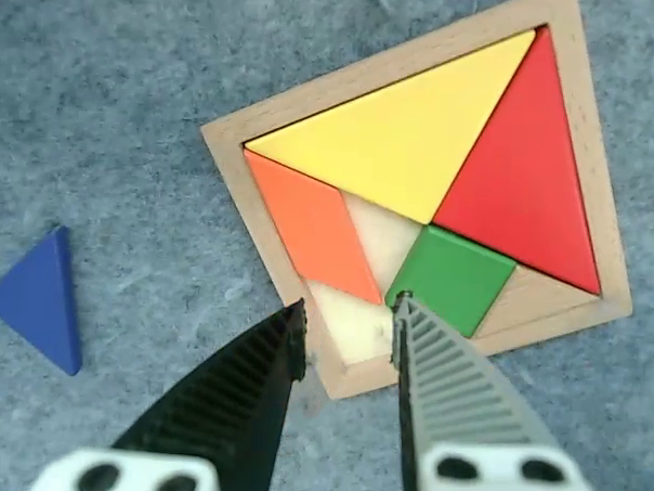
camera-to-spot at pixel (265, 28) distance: 15cm
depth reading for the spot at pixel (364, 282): 18cm
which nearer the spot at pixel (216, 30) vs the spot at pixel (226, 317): the spot at pixel (216, 30)
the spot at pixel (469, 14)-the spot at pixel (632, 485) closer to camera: the spot at pixel (469, 14)
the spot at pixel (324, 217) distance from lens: 17cm
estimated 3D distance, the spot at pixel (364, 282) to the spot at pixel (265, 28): 9cm
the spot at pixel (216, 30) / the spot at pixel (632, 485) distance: 25cm
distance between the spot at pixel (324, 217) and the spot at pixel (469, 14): 8cm
